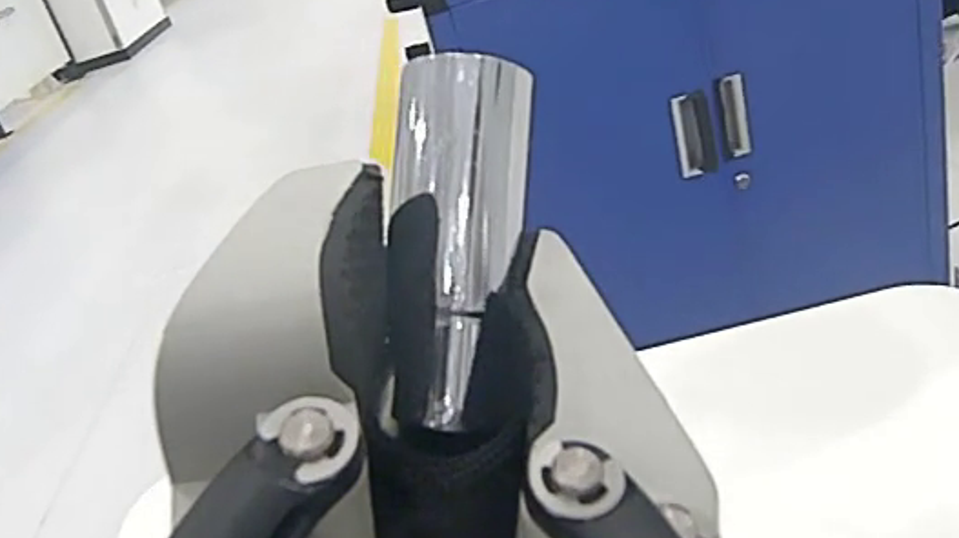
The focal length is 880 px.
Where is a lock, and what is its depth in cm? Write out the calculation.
Location: (459, 191)
Opposite edges: (441, 426), (466, 52)
Size in the image = sqrt((466 - 441)**2 + (426 - 52)**2) = 375 px
Physical size ~ 5.2 cm
Depth = focal length * physical size / size in the image = 880 * 5.2 / 375 = 12.2 cm
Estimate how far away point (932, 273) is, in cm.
123.6
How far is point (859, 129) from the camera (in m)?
1.139
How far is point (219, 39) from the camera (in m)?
5.948
